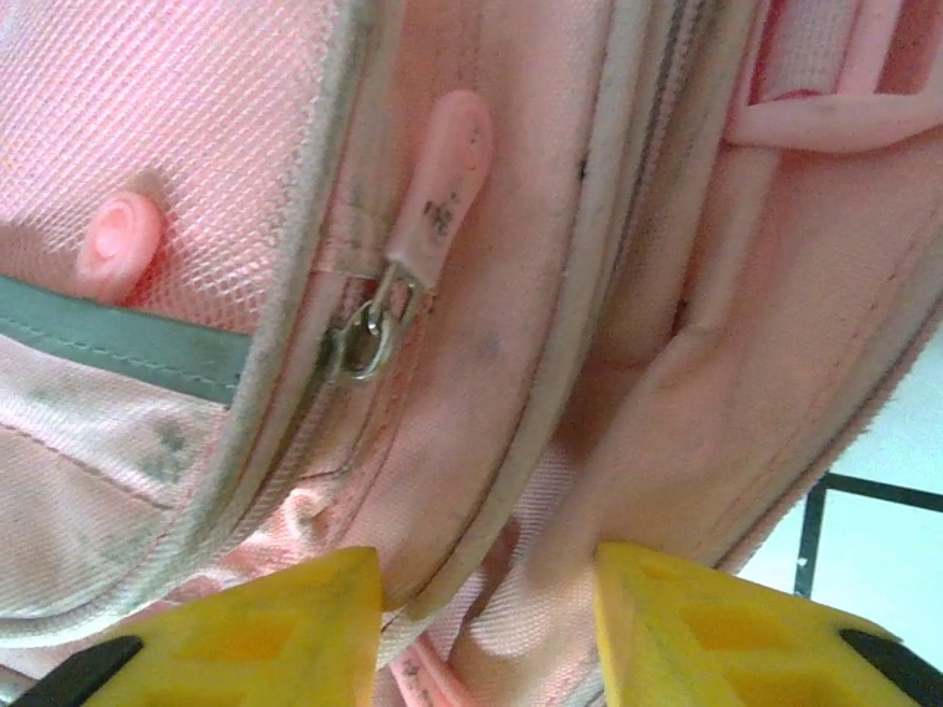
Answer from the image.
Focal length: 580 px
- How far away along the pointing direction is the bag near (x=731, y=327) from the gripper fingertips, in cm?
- Approx. 2.1 cm
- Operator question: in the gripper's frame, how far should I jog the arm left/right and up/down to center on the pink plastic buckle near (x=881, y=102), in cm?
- 5.8 cm right; 6.8 cm up
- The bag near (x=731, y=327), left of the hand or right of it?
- Right
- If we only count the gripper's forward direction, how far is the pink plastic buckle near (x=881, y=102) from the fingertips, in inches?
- Approx. 0.9 in
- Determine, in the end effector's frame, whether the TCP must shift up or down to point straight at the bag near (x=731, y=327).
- Up
